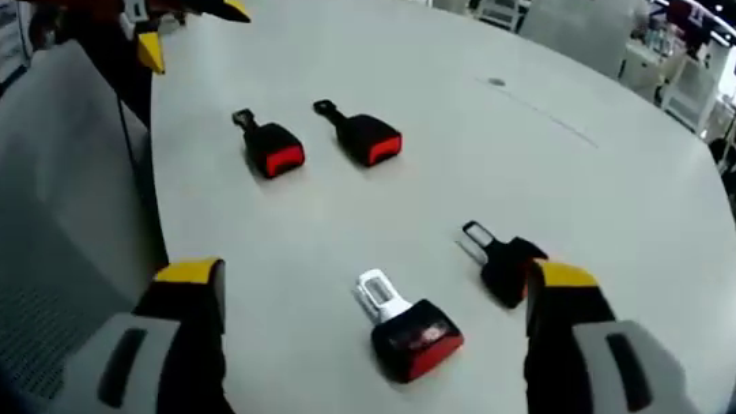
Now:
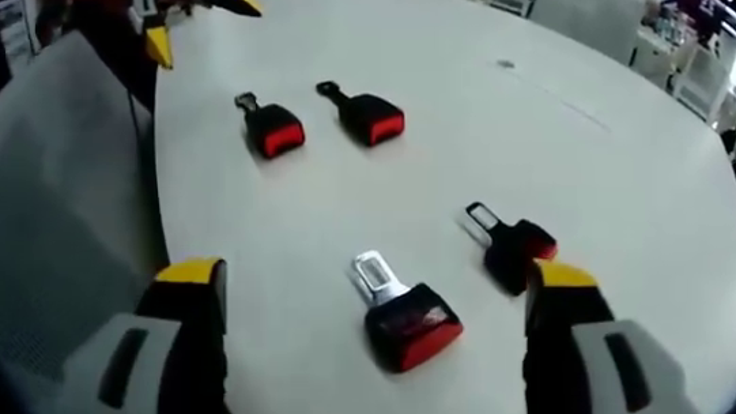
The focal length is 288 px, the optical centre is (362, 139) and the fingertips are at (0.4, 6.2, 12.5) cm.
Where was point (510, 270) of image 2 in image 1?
[506, 285]
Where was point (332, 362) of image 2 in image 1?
[338, 376]
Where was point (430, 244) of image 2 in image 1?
[429, 262]
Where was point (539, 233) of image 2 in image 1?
[532, 249]
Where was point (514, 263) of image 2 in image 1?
[510, 278]
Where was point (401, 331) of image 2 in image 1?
[406, 345]
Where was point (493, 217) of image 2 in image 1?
[488, 235]
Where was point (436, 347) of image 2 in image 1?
[439, 359]
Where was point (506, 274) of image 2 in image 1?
[502, 289]
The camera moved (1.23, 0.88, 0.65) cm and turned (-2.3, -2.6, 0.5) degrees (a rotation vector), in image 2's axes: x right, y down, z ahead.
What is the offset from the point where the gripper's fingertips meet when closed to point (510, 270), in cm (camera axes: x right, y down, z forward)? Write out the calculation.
Match in image 1: (506, 285)
Lens distortion: too large to triangulate
Depth by eye ≈ 17.5 cm
Right of the camera ≈ 10.9 cm
Down from the camera ≈ 9.6 cm
Offset = (right, down, depth) − fingertips = (10.9, 9.6, 17.5) − (0.4, 6.2, 12.5) = (10.5, 3.4, 5.0) cm
If I closed now, would that point be between the fingertips? no
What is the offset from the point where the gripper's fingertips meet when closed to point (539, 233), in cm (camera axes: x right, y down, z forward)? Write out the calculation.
Match in image 1: (532, 249)
Lens distortion: too large to triangulate
Depth by eye ≈ 18.3 cm
Right of the camera ≈ 13.7 cm
Down from the camera ≈ 7.3 cm
Offset = (right, down, depth) − fingertips = (13.7, 7.3, 18.3) − (0.4, 6.2, 12.5) = (13.3, 1.1, 5.8) cm
If I closed now, would that point be between the fingertips? no
